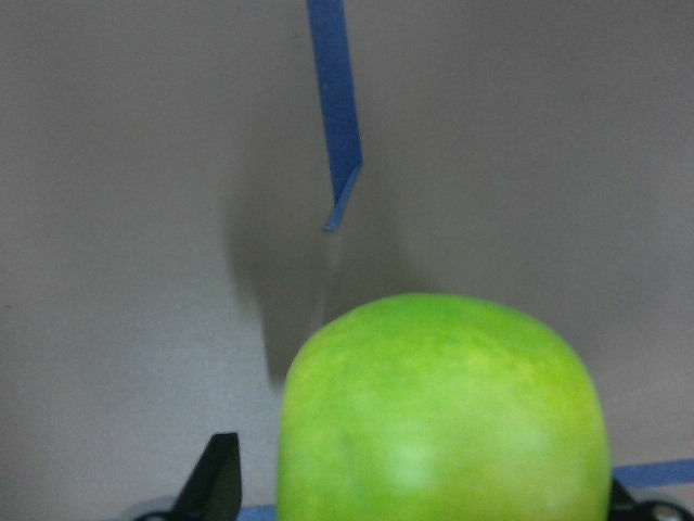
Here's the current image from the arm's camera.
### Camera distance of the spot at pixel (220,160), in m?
~0.149 m

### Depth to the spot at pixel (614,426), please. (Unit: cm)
~16.7 cm

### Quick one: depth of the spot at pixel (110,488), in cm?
~17.9 cm

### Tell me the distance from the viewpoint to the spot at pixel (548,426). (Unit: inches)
~5.3 in

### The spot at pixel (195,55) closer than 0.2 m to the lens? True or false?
True

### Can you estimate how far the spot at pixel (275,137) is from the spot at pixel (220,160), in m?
~0.018 m

